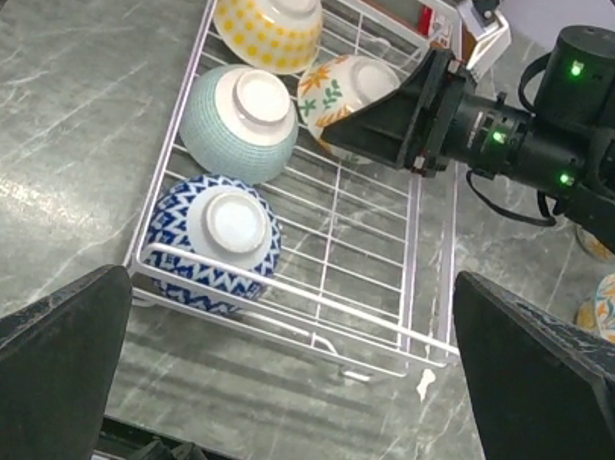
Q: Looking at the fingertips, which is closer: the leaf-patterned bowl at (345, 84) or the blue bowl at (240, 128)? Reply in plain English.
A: That's the blue bowl.
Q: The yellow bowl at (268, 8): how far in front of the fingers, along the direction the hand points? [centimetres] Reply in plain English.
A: 41.3 cm more.
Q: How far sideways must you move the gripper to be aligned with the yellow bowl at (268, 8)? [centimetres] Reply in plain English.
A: 3.1 cm left or so.
